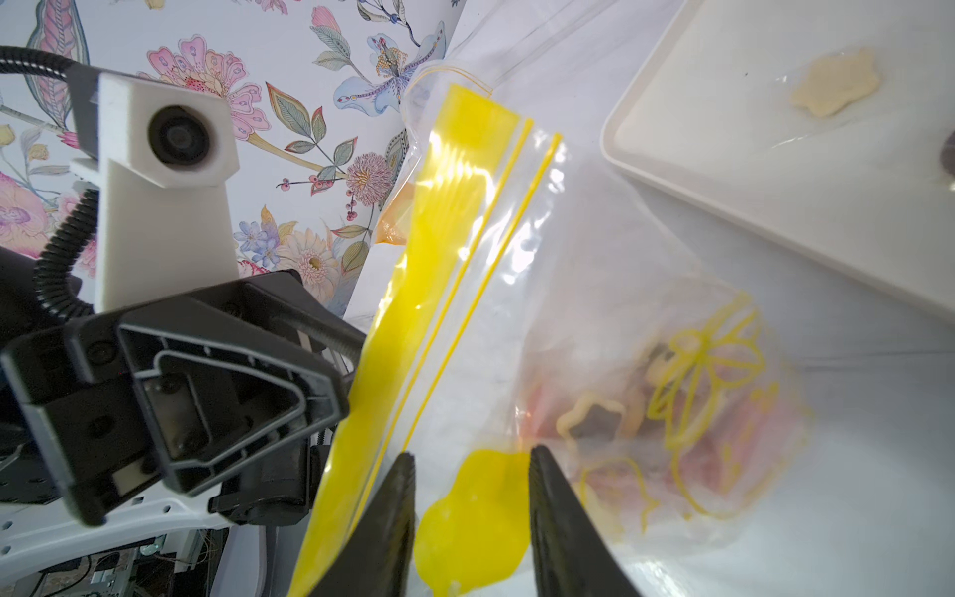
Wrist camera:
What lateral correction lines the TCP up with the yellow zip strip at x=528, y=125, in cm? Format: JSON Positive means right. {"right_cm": 1.4}
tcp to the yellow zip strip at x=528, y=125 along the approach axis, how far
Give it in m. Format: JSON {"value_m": 0.023}
